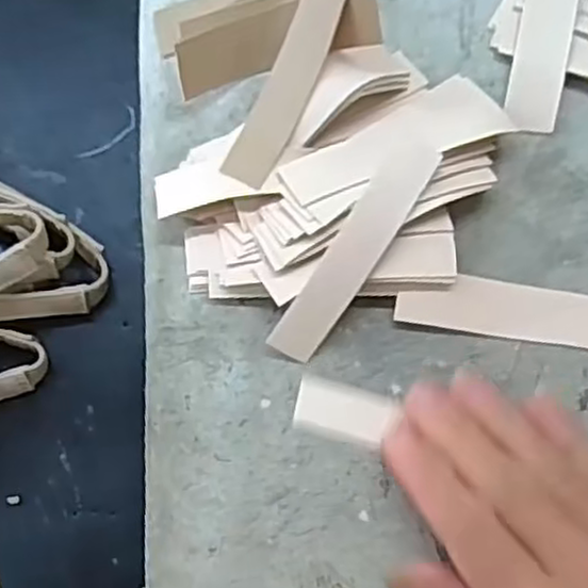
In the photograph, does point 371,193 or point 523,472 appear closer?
point 523,472

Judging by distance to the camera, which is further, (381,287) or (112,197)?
(112,197)

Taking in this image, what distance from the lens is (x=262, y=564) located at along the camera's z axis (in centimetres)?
24.9

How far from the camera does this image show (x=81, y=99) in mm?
329

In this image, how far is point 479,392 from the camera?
0.861 feet

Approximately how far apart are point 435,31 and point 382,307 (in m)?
0.107

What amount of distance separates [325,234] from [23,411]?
13.4cm

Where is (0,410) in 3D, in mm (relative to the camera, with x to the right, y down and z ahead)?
(-116, 46, 286)

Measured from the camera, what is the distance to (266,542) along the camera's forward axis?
25.1cm

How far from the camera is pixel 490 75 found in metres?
0.308

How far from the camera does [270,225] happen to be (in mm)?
270

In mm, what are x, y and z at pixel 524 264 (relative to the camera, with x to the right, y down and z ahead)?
(82, -8, 288)

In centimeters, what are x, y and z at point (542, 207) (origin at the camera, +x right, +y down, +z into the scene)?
(8.9, -2.8, 29.4)

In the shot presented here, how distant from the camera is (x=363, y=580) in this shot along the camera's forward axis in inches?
9.83

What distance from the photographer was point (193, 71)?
29.0 cm

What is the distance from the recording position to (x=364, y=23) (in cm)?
28.5

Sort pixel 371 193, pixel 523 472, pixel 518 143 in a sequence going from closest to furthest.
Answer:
pixel 523 472
pixel 371 193
pixel 518 143

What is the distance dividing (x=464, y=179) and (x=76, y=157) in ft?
0.503

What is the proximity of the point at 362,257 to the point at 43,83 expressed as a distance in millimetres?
160

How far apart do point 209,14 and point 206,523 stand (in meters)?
0.184

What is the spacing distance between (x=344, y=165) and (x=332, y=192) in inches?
0.40

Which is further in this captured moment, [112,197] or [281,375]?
[112,197]

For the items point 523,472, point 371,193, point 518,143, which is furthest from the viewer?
point 518,143
